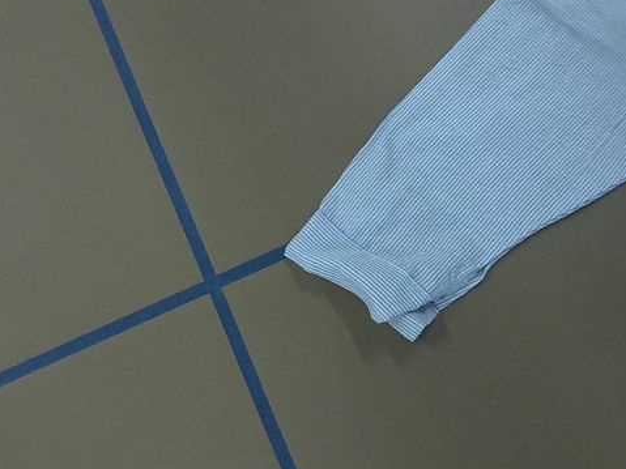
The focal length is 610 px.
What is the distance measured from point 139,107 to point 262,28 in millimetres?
117

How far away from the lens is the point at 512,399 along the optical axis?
43.5cm

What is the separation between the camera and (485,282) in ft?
1.470

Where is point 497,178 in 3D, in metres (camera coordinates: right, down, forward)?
(0.137, -0.042, 0.458)

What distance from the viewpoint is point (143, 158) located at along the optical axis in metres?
0.469

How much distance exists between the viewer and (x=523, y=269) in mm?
448

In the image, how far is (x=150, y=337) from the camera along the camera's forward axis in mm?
449

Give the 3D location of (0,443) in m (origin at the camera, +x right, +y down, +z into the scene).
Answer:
(-0.228, 0.153, 0.441)

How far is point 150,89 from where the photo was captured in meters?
0.477

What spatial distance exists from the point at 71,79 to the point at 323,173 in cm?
21.9

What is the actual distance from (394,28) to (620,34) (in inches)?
6.77

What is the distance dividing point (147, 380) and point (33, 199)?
0.167 m

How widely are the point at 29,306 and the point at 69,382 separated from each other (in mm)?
65

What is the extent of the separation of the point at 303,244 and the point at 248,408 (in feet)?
0.406

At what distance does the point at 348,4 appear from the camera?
48.1 centimetres

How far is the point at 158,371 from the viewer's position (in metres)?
0.445

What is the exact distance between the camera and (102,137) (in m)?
0.472

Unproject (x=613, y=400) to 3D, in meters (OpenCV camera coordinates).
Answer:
(0.208, 0.115, 0.433)

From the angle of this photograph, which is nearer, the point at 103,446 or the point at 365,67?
the point at 103,446

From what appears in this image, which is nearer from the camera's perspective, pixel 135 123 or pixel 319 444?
pixel 319 444
